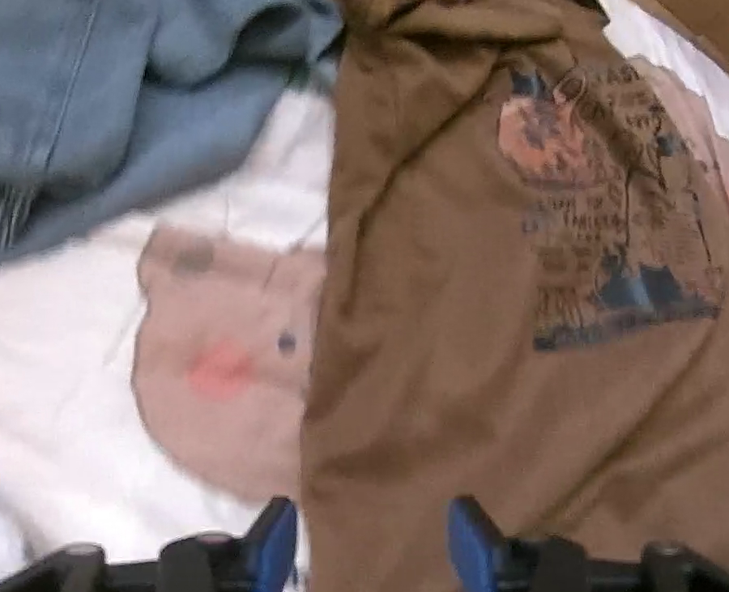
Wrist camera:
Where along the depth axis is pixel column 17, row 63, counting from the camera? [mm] about 298 mm
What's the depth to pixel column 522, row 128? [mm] about 434 mm
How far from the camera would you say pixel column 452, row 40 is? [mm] about 420 mm
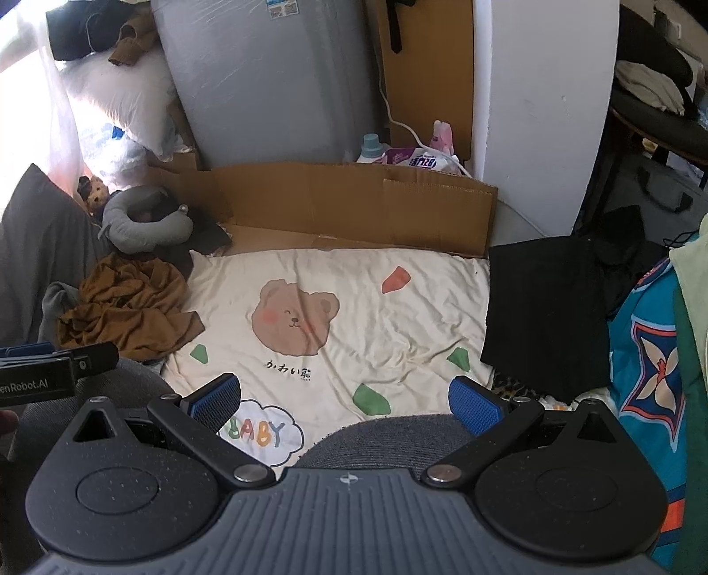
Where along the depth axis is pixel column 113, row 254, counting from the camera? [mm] about 726 mm
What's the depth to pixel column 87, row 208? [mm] about 694 mm
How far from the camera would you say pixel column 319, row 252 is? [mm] about 825 mm
